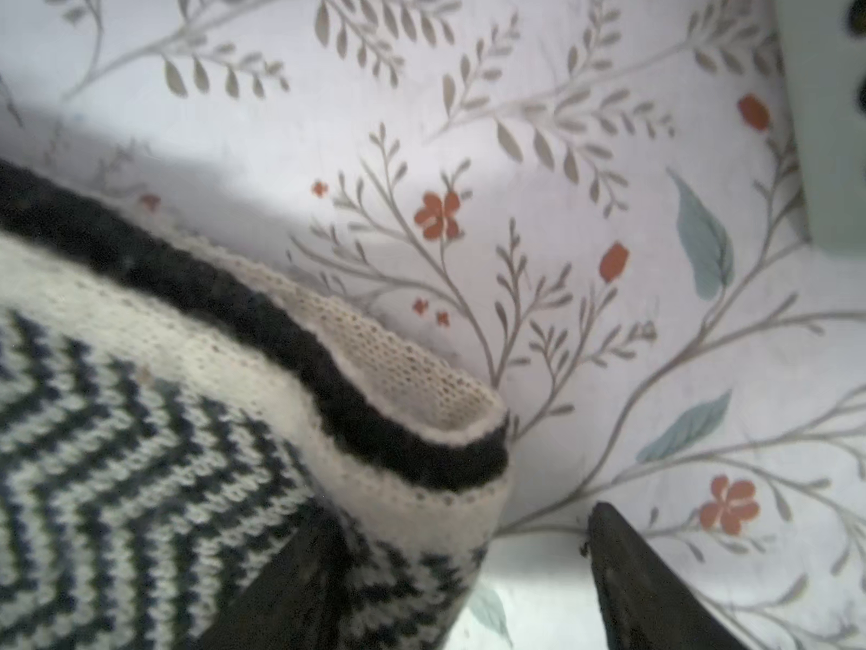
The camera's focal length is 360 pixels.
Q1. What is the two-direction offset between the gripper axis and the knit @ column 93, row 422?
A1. Aligning the claw with the knit @ column 93, row 422 in gripper coordinates takes 98 millimetres to the left and 24 millimetres up.

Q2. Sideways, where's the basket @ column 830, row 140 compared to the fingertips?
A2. With respect to the gripper tips, the lateral displacement of the basket @ column 830, row 140 is 81 millimetres to the right.

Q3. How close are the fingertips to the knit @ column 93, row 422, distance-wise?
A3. The gap between the jaw tips and the knit @ column 93, row 422 is about 101 millimetres.

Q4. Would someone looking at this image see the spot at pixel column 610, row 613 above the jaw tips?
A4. No.

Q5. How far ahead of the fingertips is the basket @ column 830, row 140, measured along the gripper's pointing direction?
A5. Along the gripper's pointing direction, the basket @ column 830, row 140 lies ahead of the fingertips by 28 millimetres.

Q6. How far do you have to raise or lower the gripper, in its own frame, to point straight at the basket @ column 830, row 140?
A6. To line the gripper up with the basket @ column 830, row 140 in its own frame, it must move 85 millimetres up.

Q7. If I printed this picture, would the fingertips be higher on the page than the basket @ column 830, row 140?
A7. No.

